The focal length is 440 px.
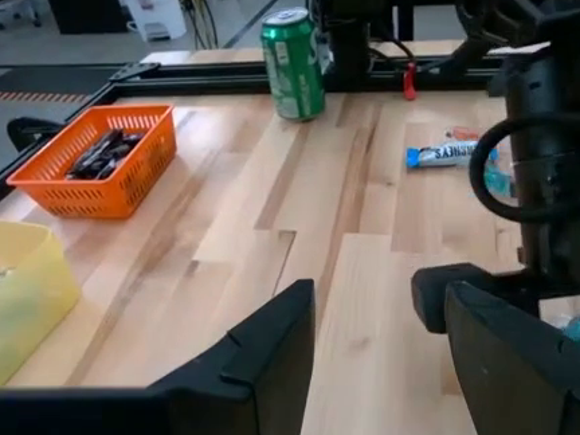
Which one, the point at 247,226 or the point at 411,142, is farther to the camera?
the point at 411,142

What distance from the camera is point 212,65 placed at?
2.316 feet

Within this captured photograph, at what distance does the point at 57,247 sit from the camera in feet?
1.18

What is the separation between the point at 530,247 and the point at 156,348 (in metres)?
0.27

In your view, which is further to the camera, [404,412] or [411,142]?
[411,142]

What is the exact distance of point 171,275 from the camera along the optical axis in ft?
1.29

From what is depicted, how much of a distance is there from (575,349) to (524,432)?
0.02 meters

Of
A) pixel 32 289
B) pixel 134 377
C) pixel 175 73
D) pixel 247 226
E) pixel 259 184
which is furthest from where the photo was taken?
pixel 175 73

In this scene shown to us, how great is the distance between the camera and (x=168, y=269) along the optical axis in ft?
1.31

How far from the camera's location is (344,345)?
305 millimetres

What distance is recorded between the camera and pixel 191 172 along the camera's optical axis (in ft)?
1.68

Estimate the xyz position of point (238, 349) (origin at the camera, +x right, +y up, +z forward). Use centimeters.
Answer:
(-0.8, -2.1, 6.9)

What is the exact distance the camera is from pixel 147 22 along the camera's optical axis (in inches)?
140.68

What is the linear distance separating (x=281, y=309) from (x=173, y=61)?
785mm

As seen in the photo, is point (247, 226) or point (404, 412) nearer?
point (404, 412)

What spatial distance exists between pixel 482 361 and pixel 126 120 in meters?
0.54

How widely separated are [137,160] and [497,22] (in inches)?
14.38

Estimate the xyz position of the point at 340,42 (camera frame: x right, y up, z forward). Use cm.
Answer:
(6.7, 22.8, 56.4)

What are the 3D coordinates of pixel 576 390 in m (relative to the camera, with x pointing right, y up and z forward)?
(0.038, -0.023, 0.053)

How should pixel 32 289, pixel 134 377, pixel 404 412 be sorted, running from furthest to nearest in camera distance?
1. pixel 32 289
2. pixel 134 377
3. pixel 404 412

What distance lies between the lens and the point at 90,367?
334 millimetres

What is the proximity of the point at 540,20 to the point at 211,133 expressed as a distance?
1.455 feet

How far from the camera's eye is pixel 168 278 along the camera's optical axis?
15.36 inches
